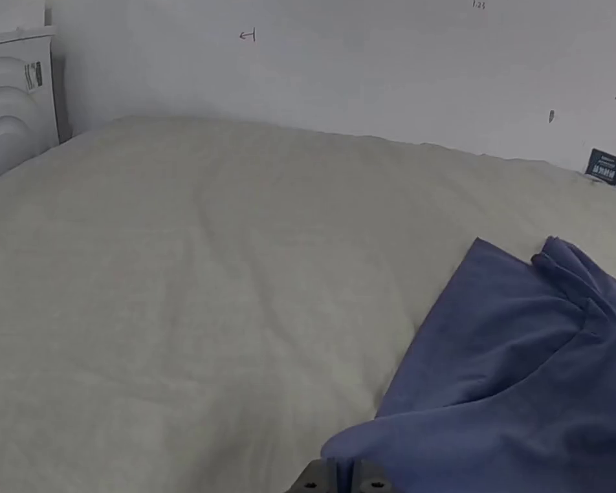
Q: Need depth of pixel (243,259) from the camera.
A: 37.9 centimeters
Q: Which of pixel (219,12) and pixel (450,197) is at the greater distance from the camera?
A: pixel (219,12)
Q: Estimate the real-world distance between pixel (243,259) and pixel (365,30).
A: 86.6 centimeters
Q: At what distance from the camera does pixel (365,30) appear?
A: 93.0 centimeters
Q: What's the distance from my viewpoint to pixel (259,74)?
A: 100.3 centimeters
